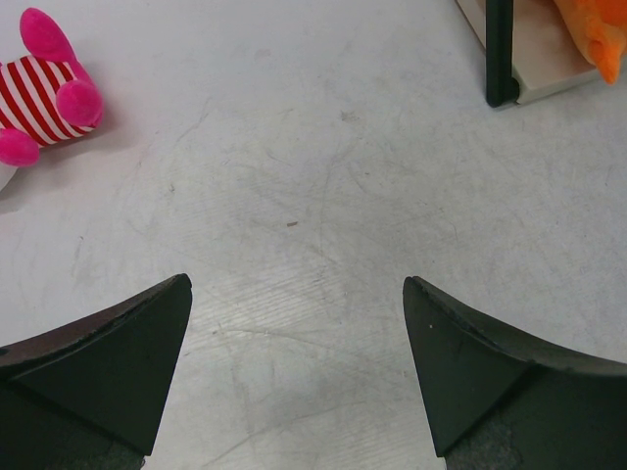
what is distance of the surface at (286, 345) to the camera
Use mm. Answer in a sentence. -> The surface at (286, 345) is at a depth of 343mm.
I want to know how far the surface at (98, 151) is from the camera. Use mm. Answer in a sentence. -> The z-distance from the camera to the surface at (98, 151) is 386mm.
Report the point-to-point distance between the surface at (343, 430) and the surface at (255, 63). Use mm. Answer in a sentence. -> The surface at (343, 430) and the surface at (255, 63) sit about 376mm from each other.
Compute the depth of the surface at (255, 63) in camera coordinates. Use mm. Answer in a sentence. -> The surface at (255, 63) sits 416mm from the camera.
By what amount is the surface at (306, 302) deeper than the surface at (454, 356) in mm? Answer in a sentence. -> The surface at (306, 302) is more remote from the camera than the surface at (454, 356) by 256mm.
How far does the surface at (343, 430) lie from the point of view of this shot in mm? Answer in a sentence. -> In camera coordinates, the surface at (343, 430) has a depth of 327mm.
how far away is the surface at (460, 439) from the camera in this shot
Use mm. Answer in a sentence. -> Looking through the camera, the surface at (460, 439) is about 93mm away.
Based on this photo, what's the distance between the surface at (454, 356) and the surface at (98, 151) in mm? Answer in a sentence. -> A straight line from the surface at (454, 356) to the surface at (98, 151) would be 401mm long.
